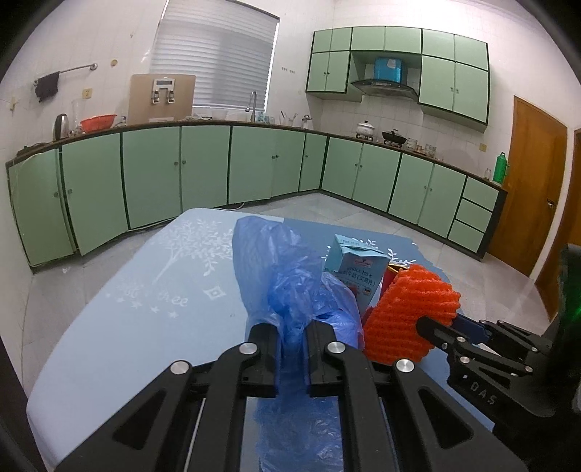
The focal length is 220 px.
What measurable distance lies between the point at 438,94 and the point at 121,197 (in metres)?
2.85

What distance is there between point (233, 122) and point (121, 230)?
1152 mm

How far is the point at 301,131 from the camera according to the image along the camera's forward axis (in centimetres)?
206.7

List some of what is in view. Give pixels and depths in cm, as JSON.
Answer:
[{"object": "light blue milk carton", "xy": [358, 272], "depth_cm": 19.8}, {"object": "crumpled blue plastic bag", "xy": [287, 276], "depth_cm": 9.9}]

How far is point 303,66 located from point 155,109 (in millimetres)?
2057

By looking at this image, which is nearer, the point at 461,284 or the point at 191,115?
the point at 461,284

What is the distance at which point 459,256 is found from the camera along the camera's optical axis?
1.62 meters

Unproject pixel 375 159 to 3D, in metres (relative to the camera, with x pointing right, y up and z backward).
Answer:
(0.901, 0.927, -2.113)

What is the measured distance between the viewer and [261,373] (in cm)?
6.6

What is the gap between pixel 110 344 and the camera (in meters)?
0.17

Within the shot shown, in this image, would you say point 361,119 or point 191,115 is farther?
point 361,119

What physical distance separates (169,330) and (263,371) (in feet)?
0.66

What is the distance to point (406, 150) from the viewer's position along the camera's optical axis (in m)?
1.86

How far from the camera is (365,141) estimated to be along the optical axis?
2.12 meters

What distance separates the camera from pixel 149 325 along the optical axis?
0.690 ft

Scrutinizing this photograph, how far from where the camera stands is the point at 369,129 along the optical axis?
7.308 feet

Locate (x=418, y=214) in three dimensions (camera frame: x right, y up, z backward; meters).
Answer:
(1.295, 0.334, -1.976)

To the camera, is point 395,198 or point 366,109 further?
point 366,109
